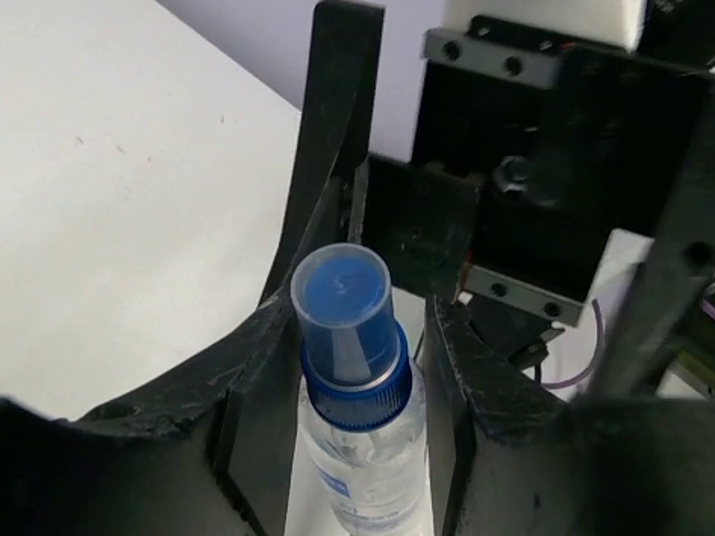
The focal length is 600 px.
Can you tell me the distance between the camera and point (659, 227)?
0.501 ft

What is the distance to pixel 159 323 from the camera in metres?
0.507

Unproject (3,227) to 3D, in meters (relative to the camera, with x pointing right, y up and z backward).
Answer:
(-0.281, 0.032, -0.483)

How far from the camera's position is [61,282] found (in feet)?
1.578

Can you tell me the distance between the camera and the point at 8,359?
426 mm

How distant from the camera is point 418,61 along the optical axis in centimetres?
76.3

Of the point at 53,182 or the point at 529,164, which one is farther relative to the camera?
the point at 53,182

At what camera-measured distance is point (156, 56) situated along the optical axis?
2.354ft

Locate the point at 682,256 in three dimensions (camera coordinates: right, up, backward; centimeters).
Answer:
(8.5, 0.3, -15.1)

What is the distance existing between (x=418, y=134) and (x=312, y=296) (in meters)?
0.120

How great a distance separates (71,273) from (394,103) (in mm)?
481

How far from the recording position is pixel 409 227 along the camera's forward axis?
8.31 inches

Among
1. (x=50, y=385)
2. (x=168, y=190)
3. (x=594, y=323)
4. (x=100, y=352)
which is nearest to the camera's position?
(x=50, y=385)

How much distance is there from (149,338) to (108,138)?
0.748ft

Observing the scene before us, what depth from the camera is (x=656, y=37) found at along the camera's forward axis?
8.20 inches

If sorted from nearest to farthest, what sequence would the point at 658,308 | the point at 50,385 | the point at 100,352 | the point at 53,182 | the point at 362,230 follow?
the point at 658,308, the point at 362,230, the point at 50,385, the point at 100,352, the point at 53,182

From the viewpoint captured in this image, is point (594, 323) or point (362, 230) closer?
point (362, 230)

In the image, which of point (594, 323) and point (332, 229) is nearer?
point (332, 229)

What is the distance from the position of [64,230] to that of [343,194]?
403 mm

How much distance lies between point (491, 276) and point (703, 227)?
3.05 inches

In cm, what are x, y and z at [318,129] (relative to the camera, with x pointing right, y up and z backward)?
(-1.2, 4.3, -18.2)

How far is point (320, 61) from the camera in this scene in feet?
0.594

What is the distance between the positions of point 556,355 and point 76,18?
2.363ft
